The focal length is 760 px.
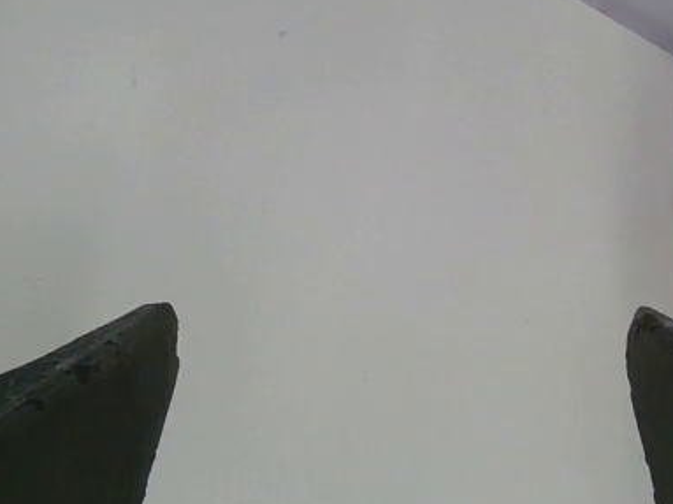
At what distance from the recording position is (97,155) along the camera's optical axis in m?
0.42

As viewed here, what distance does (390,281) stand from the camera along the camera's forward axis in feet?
1.59

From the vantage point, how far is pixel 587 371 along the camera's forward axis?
0.54 meters

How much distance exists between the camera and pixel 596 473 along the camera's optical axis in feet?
1.68

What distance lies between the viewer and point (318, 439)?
1.397 feet

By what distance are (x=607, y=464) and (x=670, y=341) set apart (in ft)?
1.44

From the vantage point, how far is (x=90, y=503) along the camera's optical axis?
0.379 ft

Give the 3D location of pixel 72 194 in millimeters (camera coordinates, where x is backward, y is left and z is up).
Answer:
(-408, 139, 32)

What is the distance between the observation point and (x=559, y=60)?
65.0 centimetres

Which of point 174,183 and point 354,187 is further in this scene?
point 354,187

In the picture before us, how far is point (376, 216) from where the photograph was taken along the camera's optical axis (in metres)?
0.50

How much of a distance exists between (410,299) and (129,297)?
17.5 cm

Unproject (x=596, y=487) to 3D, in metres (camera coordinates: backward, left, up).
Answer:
(-0.507, -0.175, -0.158)

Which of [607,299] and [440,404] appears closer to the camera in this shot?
[440,404]

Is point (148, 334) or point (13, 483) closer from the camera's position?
point (13, 483)

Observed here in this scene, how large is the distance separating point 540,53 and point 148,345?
1.892 feet

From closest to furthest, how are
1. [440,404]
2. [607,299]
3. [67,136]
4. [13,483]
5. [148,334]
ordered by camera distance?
[13,483] < [148,334] < [67,136] < [440,404] < [607,299]

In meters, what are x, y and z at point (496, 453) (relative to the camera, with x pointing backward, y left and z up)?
(-0.478, -0.100, -0.126)

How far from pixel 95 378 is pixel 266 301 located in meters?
0.32

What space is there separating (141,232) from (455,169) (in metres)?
0.23

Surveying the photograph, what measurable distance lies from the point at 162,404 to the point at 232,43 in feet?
1.25

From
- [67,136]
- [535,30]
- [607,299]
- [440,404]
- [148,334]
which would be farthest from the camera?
[535,30]

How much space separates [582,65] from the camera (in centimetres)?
66.5
